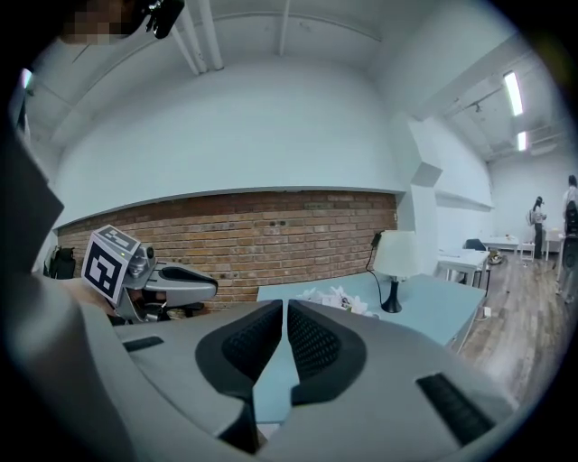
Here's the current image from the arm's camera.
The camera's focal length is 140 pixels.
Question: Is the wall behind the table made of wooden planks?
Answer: No, it's brick.

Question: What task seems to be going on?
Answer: Someone seems to be using hand-held grippers to handle things at a table, though the exact task isn't clear.

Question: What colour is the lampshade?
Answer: The lampshade is white.

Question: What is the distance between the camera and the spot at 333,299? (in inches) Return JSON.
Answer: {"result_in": 13.7}

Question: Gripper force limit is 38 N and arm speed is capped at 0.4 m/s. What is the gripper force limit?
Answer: The gripper force limit is 38 N.

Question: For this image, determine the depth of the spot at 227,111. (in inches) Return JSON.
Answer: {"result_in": 29.3}

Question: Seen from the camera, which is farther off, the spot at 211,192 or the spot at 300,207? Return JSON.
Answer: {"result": "spot at 300,207"}

